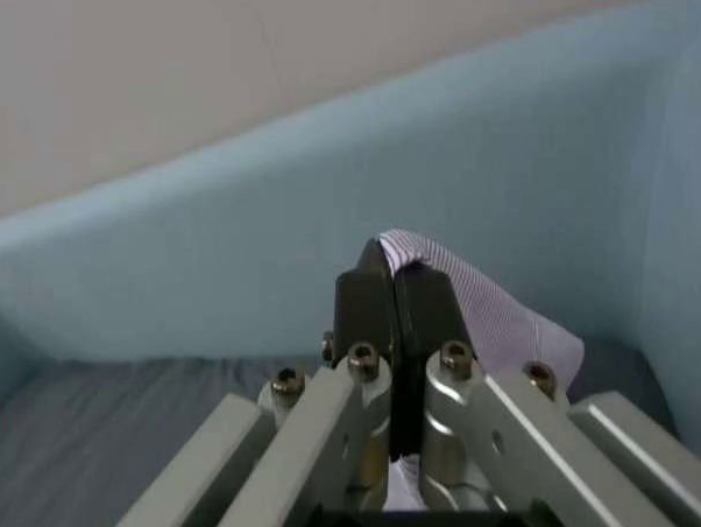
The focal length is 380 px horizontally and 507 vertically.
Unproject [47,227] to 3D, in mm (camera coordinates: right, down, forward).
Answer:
(-823, -72, 1011)

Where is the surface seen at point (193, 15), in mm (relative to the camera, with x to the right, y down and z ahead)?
(-298, -354, 716)

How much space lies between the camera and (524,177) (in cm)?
56.7

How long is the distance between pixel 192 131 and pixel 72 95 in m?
0.313

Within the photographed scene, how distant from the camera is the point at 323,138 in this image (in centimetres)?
65.2

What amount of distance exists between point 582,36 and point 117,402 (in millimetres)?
1174

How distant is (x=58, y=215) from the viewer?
1000 mm

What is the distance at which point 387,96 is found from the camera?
0.615 meters

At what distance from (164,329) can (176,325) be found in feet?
0.173

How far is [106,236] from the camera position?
0.917 m

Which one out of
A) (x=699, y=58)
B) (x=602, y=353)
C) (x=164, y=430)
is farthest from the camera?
(x=164, y=430)

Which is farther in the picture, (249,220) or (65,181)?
(65,181)

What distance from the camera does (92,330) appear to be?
1.167m

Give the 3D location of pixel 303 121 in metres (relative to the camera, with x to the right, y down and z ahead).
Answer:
(-0.086, -0.192, 0.686)

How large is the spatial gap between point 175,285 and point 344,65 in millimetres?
579

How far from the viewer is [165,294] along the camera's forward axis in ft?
3.175

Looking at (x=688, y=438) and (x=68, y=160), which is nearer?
(x=688, y=438)

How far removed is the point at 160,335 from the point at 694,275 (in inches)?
44.93

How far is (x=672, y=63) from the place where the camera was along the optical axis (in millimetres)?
452

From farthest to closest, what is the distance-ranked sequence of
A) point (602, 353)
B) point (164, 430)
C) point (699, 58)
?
point (164, 430) > point (602, 353) > point (699, 58)

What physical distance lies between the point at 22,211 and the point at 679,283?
1.606 m

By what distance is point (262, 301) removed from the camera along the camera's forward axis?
34.36 inches
